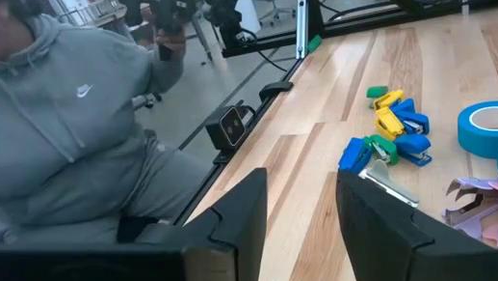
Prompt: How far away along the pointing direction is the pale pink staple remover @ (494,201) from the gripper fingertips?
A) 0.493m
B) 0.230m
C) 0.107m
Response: C

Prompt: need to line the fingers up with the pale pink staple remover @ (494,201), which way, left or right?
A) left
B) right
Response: B

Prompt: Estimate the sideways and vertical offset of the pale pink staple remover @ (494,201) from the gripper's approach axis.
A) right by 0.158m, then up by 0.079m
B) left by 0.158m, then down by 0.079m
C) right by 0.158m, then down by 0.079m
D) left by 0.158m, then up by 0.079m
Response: C

